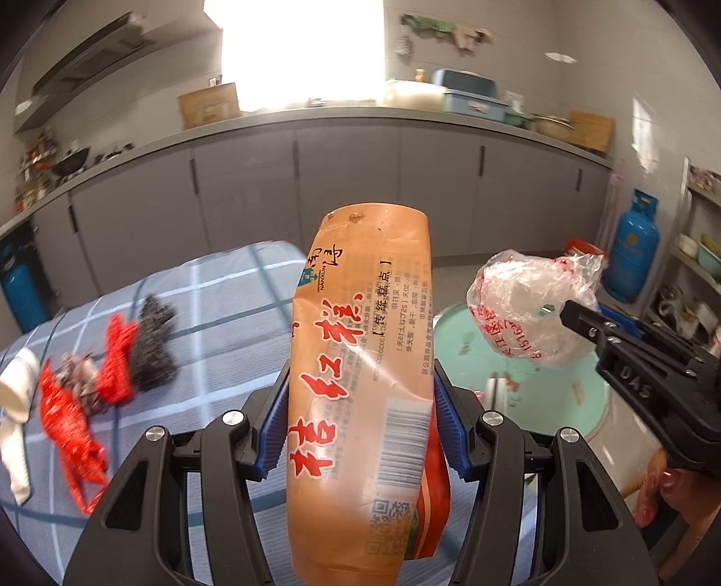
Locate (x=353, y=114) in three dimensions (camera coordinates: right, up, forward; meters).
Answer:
(-0.027, 0.700, 0.906)

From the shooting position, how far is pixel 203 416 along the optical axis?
186mm

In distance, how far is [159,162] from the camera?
0.831m

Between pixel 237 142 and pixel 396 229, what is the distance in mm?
1080

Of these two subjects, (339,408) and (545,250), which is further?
(545,250)

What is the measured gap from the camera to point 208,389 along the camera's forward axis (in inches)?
8.22

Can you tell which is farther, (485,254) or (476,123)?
(485,254)

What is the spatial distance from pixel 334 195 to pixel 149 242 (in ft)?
2.914

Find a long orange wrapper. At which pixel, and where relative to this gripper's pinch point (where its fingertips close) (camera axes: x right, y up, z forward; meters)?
(360, 360), offset (0.000, 0.012, -0.035)

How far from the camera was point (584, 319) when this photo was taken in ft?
0.424

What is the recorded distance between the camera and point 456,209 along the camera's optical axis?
1.221m

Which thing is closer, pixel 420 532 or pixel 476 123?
pixel 420 532

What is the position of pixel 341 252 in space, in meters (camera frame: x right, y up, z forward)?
(-0.008, 0.017, 0.110)

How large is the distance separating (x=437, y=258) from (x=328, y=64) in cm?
127.5

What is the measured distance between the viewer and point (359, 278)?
10.6cm

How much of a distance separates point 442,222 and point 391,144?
445 millimetres

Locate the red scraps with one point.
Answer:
(67, 419)

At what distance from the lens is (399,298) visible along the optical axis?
103mm

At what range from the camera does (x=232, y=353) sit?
24.8 centimetres

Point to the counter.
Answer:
[259, 120]

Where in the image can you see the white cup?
(18, 383)
